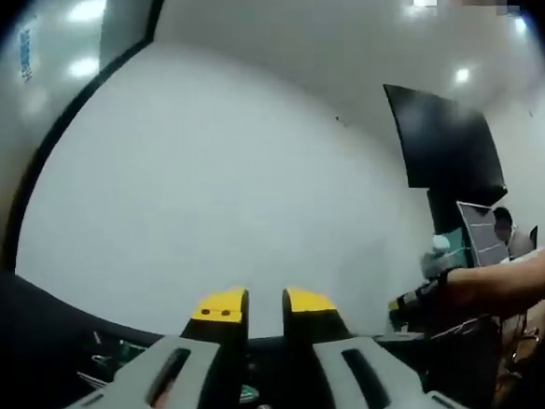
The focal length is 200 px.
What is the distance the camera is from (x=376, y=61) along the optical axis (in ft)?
3.480

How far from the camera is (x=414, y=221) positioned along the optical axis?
5.391 ft

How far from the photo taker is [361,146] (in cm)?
157.5

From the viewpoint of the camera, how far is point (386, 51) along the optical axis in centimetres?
95.3

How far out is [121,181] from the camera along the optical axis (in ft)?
1.791

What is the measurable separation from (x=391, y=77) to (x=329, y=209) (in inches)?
50.25

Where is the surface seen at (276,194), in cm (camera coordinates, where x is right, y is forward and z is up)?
(1.9, 88.2, 4.4)

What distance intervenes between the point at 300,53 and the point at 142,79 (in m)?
1.097

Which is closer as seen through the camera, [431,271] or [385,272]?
[431,271]

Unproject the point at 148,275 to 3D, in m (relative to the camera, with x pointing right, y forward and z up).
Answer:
(-0.382, 0.496, -0.222)

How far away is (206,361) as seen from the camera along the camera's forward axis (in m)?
0.043

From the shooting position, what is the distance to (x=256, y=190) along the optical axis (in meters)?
0.835

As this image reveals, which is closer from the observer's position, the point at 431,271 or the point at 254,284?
the point at 431,271

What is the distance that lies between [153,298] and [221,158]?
0.606 meters

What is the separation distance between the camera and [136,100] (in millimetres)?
681

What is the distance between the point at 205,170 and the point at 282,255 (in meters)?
0.456

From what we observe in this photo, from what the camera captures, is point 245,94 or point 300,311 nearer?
point 300,311

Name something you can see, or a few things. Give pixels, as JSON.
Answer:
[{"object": "forearm", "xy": [511, 282]}]
